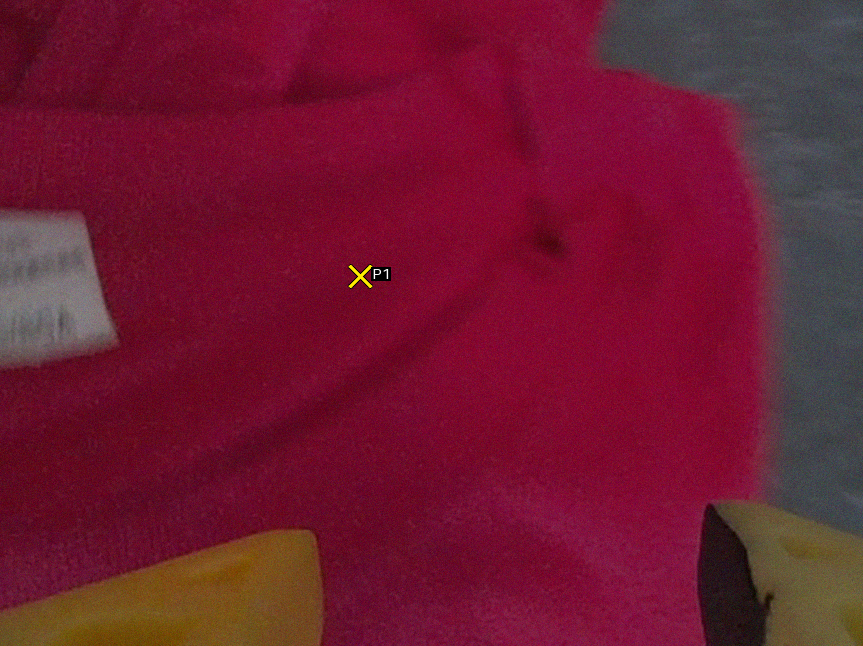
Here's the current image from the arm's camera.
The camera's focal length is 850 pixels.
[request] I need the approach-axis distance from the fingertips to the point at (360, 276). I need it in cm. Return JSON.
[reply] {"result_cm": 6.0}
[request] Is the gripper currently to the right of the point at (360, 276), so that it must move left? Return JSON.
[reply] {"result": true}
